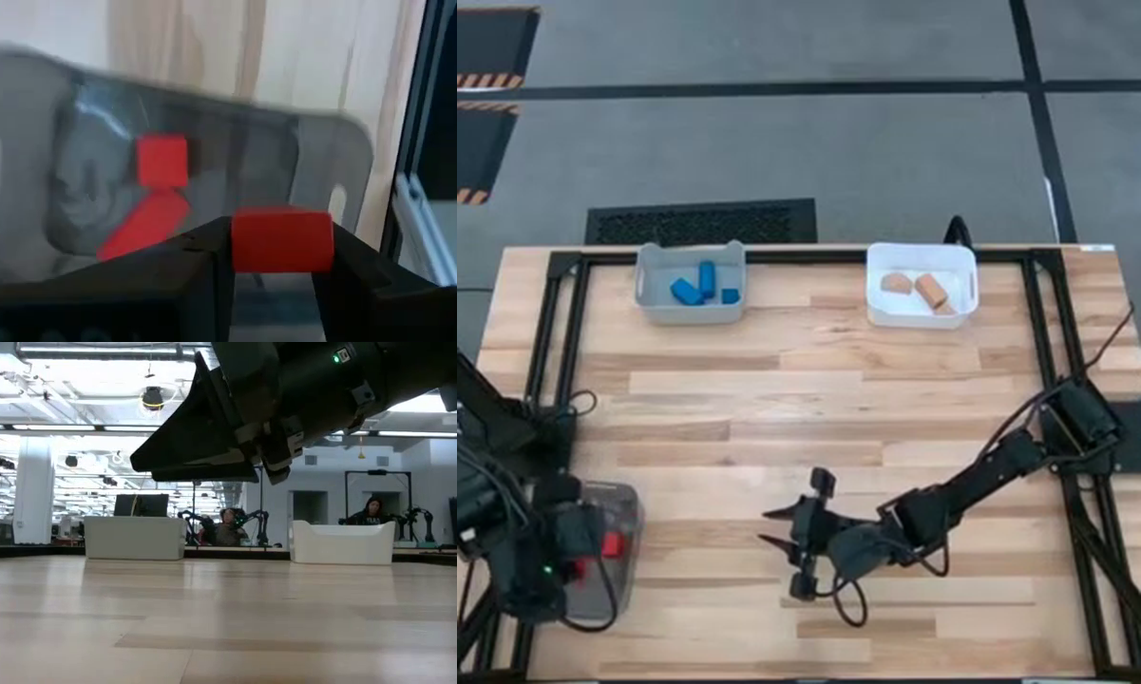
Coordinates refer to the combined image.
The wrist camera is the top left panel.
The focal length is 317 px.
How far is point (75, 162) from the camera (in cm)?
21.6
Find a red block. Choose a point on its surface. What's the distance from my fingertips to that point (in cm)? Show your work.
Where the fingertips would meet: at (268, 232), depth ≈ 11.0 cm
Red block: at (282, 239), depth ≈ 8.3 cm
Ahead = object depth - fingertip depth = 8.3 - 11.0 = -2.7 cm
Right of the fingertips ≈ 0.1 cm
Down from the fingertips ≈ -0.3 cm
Straight-line distance = √(ahead² + right² + down²) = √((-2.7)² + 0.1² + (-0.3)²) = 2.7 cm
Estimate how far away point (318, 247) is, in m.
0.082
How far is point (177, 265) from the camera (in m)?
0.065
